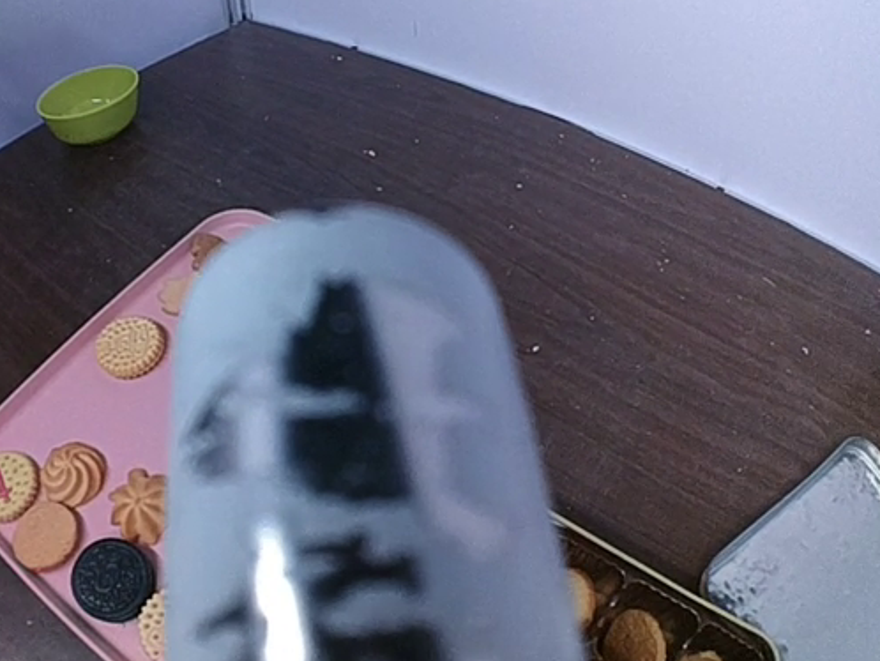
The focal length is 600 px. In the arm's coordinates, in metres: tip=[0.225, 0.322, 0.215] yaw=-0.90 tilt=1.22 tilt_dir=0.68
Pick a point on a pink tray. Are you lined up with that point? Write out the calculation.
Pink tray: at (69, 400)
Going straight down, the gripper lands: below the image
Error right in the image ≈ -0.205 m
Error up in the image ≈ 0.171 m
Image right, in the arm's axes = (cos(yaw), sin(yaw)) = (cos(-0.90), sin(-0.90)) = (0.622, -0.783)
Image up, in the arm's axes = (-sin(yaw), cos(yaw)) = (0.783, 0.622)
Move = error right × image right + error up × image up = -0.205 × (0.622, -0.783) + 0.171 × (0.783, 0.622) = (0.006, 0.267) m
Target = tip + move = (0.225, 0.322) + (0.006, 0.267) = (0.231, 0.589) m
Distance to move = √(0.006² + 0.267²) = 0.267 m
Lined up (within 0.02 m)? 0.267 ≥ 0.02, so no
